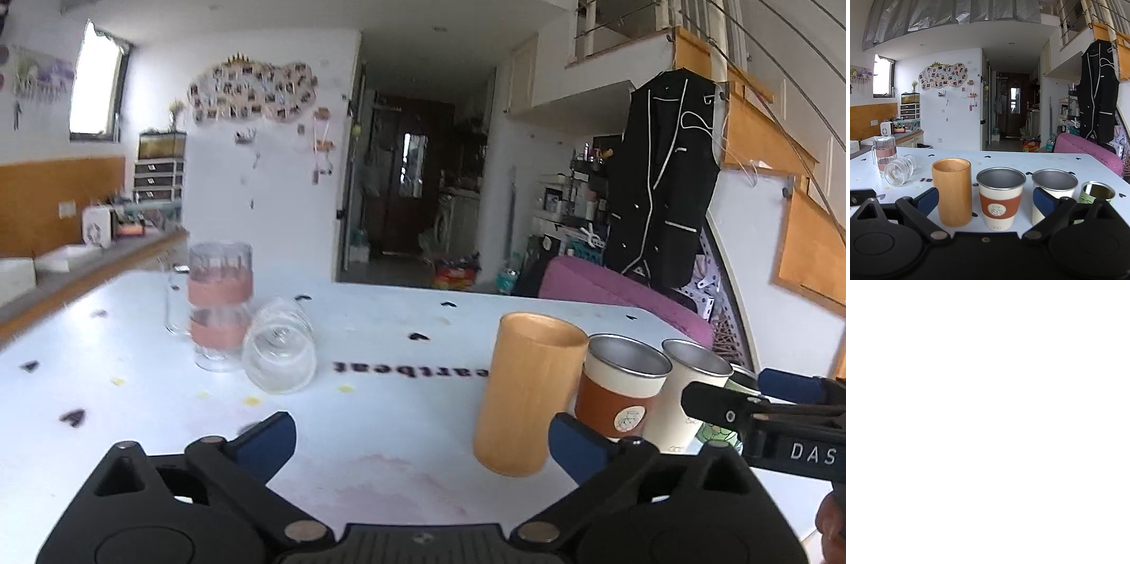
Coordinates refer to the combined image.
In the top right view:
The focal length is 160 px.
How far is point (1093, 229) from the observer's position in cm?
4.9

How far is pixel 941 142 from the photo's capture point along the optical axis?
269.0cm

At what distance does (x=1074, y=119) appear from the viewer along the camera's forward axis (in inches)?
57.09

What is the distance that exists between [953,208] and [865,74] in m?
2.515

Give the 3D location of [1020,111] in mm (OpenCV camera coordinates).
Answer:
(867, -818, 4446)

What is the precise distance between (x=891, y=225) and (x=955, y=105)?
2.624m

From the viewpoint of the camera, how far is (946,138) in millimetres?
2673

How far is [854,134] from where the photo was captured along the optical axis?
162.7 cm

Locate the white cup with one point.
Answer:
(1054, 189)

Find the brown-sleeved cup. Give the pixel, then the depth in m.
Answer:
(1000, 200), 0.229 m

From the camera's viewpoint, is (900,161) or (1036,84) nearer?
(900,161)

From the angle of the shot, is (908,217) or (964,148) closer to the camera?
(908,217)

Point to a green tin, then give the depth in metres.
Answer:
(1096,193), 0.260 metres

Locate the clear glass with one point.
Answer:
[899,172]

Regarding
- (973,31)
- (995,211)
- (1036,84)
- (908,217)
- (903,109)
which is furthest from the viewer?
(1036,84)

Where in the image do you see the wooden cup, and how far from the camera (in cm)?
(953, 191), 24.3 cm

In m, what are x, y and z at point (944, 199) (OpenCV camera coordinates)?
(-0.076, 0.098, 0.247)

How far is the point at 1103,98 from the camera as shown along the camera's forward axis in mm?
712

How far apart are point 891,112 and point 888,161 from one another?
259.2cm

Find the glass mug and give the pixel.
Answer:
(885, 153)

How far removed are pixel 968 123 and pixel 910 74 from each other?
1.451m

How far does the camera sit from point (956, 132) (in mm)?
2637

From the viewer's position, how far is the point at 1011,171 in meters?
0.286
